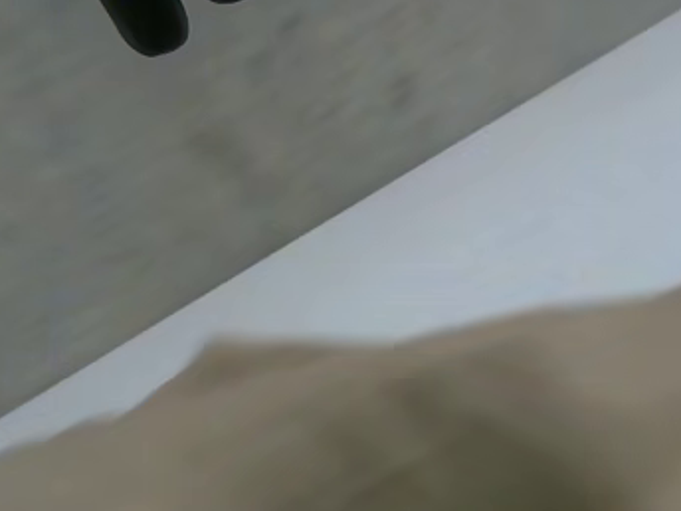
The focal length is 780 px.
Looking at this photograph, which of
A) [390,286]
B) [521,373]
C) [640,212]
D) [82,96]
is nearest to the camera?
[521,373]

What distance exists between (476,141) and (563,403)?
447 mm

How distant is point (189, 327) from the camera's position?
629mm

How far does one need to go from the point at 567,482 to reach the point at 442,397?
97 millimetres

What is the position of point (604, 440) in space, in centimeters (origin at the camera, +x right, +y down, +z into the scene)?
(10.4, 7.3, 29.7)

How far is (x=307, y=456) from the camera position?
38.7cm

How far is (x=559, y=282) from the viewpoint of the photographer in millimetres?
420

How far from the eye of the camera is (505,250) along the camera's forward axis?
486 millimetres

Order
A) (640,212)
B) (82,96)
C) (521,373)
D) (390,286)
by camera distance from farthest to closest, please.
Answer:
1. (82,96)
2. (390,286)
3. (640,212)
4. (521,373)

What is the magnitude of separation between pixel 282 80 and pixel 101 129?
0.499 ft

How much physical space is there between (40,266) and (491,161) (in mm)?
368

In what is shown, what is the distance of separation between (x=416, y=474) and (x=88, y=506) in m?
0.204

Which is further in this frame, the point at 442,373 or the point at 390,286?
the point at 390,286

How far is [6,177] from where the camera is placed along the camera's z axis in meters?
0.612

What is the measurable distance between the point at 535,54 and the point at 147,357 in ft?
1.573

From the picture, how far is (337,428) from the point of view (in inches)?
15.59

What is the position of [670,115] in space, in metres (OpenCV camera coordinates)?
(0.252, -0.107, 0.563)

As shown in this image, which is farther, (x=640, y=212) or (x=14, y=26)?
(x=14, y=26)

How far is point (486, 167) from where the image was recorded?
65.0 cm

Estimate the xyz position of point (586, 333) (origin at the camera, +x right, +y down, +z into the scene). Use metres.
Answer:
(0.119, 0.038, 0.365)

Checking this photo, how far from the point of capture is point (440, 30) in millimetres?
735

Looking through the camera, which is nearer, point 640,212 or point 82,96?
point 640,212

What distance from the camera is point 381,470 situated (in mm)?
351
